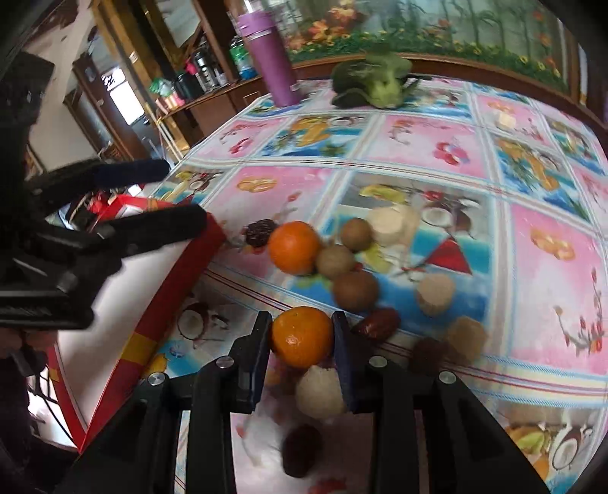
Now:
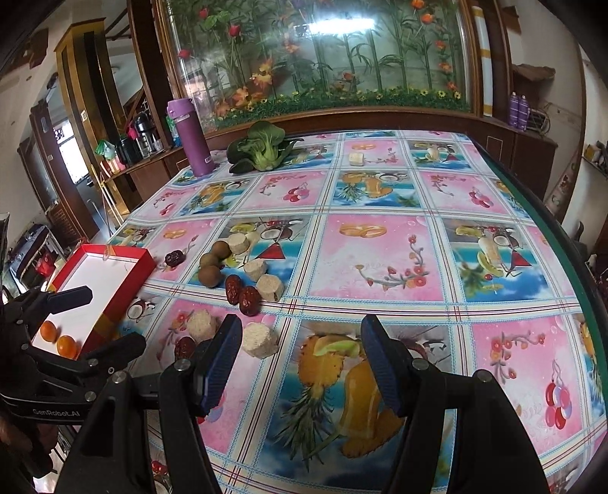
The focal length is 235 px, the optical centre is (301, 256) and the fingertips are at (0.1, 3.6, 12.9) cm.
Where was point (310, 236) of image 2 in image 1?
[499, 236]
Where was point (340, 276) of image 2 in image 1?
[543, 324]
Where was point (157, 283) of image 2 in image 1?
[230, 275]
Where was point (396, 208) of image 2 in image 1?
[574, 216]
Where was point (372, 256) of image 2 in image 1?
[568, 294]
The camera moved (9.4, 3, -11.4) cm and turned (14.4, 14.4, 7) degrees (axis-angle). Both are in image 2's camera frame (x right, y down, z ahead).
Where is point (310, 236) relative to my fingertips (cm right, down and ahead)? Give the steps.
Same point in image 1: (499, 236)
Lens distortion: too large to triangulate
Depth by eye ≈ 26.8 cm
Right of the camera = (x − centre x) × depth / focal length = (310 − 301) × 26.8 / 235 = 1.0 cm
Down from the camera = (y − centre y) × depth / focal length = (236 − 256) × 26.8 / 235 = -2.3 cm
Offset = (right, down, depth) − fingertips = (1.0, -2.3, 26.8) − (0.1, 3.6, 12.9) = (0.9, -5.9, 13.9) cm
Would closing now pinch that exact spot? no
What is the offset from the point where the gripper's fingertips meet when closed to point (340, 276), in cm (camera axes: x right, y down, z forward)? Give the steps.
Same point in image 1: (543, 324)
Lens distortion: too large to triangulate
Depth by eye ≈ 21.7 cm
Right of the camera = (x − centre x) × depth / focal length = (340 − 301) × 21.7 / 235 = 3.6 cm
Down from the camera = (y − centre y) × depth / focal length = (276 − 256) × 21.7 / 235 = 1.8 cm
Offset = (right, down, depth) − fingertips = (3.6, 1.8, 21.7) − (0.1, 3.6, 12.9) = (3.5, -1.8, 8.8) cm
Would closing now pinch that exact spot? no
